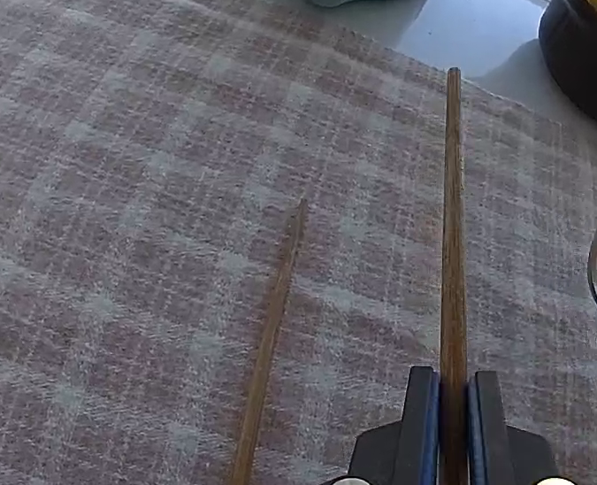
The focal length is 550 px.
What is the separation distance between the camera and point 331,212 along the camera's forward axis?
266 millimetres

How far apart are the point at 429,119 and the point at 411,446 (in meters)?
0.259

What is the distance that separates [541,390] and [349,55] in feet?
0.748

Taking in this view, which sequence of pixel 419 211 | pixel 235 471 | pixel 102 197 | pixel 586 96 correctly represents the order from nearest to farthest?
pixel 235 471 < pixel 102 197 < pixel 419 211 < pixel 586 96

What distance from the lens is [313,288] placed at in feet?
0.797

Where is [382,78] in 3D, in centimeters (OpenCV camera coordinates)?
(4.9, -10.2, 32.6)

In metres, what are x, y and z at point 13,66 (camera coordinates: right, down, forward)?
(-0.164, -0.093, 0.263)

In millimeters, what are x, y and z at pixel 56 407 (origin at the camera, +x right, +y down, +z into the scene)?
(-98, 61, 191)

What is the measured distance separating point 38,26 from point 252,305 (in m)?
0.211

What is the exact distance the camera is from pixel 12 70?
0.261m

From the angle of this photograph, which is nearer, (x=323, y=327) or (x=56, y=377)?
(x=56, y=377)

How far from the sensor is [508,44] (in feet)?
1.297

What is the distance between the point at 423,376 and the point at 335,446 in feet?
0.365

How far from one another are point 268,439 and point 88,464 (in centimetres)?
7.3

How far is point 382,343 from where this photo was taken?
0.779ft

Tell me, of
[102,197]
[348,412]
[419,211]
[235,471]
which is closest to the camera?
[235,471]

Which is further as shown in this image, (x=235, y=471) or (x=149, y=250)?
(x=149, y=250)

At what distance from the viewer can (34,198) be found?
23.1cm

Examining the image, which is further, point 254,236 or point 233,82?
point 233,82

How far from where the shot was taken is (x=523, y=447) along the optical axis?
86 millimetres

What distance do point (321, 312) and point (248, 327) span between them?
3.3 centimetres

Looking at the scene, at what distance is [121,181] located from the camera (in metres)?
0.246

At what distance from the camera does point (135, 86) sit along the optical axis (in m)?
0.276
